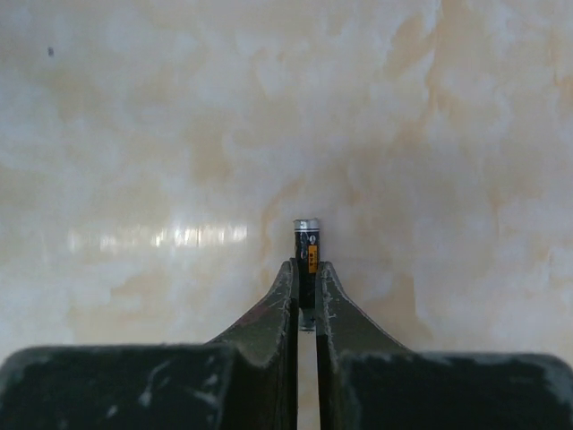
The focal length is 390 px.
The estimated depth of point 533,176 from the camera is 15.3 centimetres.
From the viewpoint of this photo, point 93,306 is 15.2 centimetres away.
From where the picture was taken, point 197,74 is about 15.3 centimetres away.
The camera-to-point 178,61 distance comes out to 15.3 centimetres.
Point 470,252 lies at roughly 15.3 centimetres from the camera.
